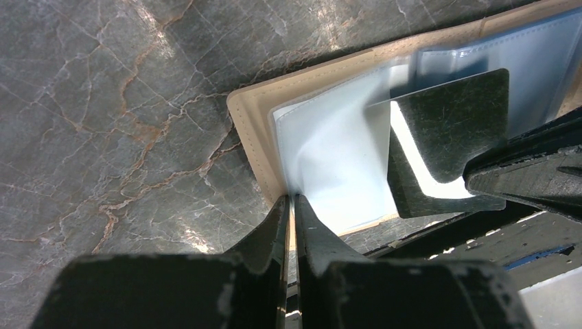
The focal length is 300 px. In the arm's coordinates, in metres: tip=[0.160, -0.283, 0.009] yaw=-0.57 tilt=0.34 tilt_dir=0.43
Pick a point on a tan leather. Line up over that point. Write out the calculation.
Tan leather: pixel (253, 99)
Going straight down, the gripper lands at: (290, 197)
Error right in the image ≈ -0.015 m
Error up in the image ≈ 0.056 m
Image right, in the arm's axes = (cos(yaw), sin(yaw)) = (cos(-0.57), sin(-0.57)) = (0.842, -0.540)
Image up, in the arm's axes = (-sin(yaw), cos(yaw)) = (0.540, 0.842)
Move = error right * image right + error up * image up = -0.015 * (0.842, -0.540) + 0.056 * (0.540, 0.842) = (0.018, 0.055) m
New position = tip + move = (0.160, -0.283) + (0.018, 0.055) = (0.178, -0.228) m
Length of the move = sqrt(0.018^2 + 0.055^2) = 0.058 m
Lined up already (within 0.02 m)? 0.058 >= 0.02, so no
